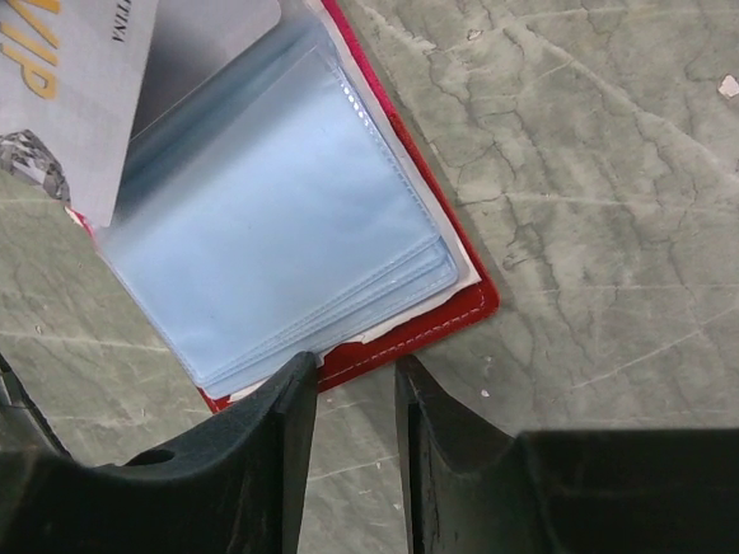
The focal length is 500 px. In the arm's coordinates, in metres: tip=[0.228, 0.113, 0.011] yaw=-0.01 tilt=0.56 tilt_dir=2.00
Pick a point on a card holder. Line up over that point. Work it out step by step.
Card holder: at (267, 229)
Where the gripper would land: (364, 357)
Error right in the image ≈ -0.024 m
Error up in the image ≈ 0.039 m
Image right, in the arm's axes = (cos(yaw), sin(yaw)) = (cos(-0.01), sin(-0.01)) = (1.000, -0.010)
Image up, in the arm's axes = (-sin(yaw), cos(yaw)) = (0.010, 1.000)
Move = error right × image right + error up × image up = -0.024 × (1.000, -0.010) + 0.039 × (0.010, 1.000) = (-0.024, 0.039) m
Goal = tip + move = (0.228, 0.113) + (-0.024, 0.039) = (0.204, 0.152) m
Length of the move = √((-0.024)² + 0.039²) = 0.046 m
Lined up already (within 0.02 m)? 0.046 ≥ 0.02, so no
